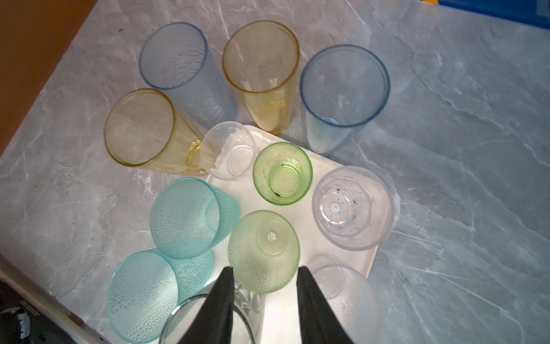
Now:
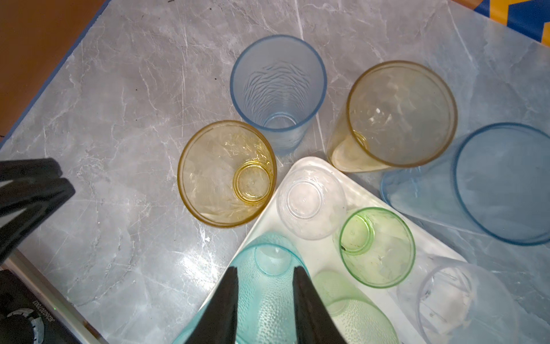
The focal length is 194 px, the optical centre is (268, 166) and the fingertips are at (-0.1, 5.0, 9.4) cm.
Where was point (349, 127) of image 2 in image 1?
[232, 84]
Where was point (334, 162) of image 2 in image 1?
[260, 125]
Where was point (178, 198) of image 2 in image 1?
[138, 185]
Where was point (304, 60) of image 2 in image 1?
[197, 38]
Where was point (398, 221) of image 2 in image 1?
[295, 148]
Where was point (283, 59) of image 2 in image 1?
[186, 44]
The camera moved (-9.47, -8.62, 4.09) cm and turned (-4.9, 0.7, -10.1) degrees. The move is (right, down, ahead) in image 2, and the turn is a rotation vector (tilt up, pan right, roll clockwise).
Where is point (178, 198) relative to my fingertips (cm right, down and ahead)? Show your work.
Same point in image 1: (138, 185)
Lens distortion: small
With the camera's turn undone = (138, 185) rotated by (4.9, -0.7, 10.1) degrees = (135, 145)
Parallax in y = 145 − 198 = -53 px
Pixels from centre = 145 − 166 = -21 px
Depth = (focal length × move down − pixels from centre × move ahead) / parallax = (194 × (-8.62) − (-21) × 4.09) / (-53) = (-1672.28 − (-85.89)) / (-53) = -1586.39 / (-53) = 29.9 cm
Right of the camera ≈ -13.9 cm
Down from the camera ≈ 4.6 cm
From the fingertips = (right, down, depth) − fingertips = (-13.9, 4.6, 29.9) − (-0.1, 5.0, 9.4) = (-13.8, -0.4, 20.5) cm
Between the fingers? no
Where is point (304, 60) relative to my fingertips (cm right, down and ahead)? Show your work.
Same point in image 1: (197, 38)
Lens distortion: small
With the camera's turn undone = (197, 38) rotated by (4.9, -0.7, 10.1) degrees = (216, 0)
Parallax in x = 216 − 304 = -88 px
Pixels from centre = 216 − 268 = -52 px
Depth = (focal length × move right − pixels from centre × move ahead) / parallax = (194 × (-9.47) − (-52) × 4.09) / (-88) = (-1837.18 − (-212.68)) / (-88) = -1624.5 / (-88) = 18.5 cm
Right of the camera ≈ 3.5 cm
Down from the camera ≈ -9.5 cm
From the fingertips = (right, down, depth) − fingertips = (3.5, -9.5, 18.5) − (-0.1, 5.0, 9.4) = (3.6, -14.5, 9.1) cm
Between the fingers? no
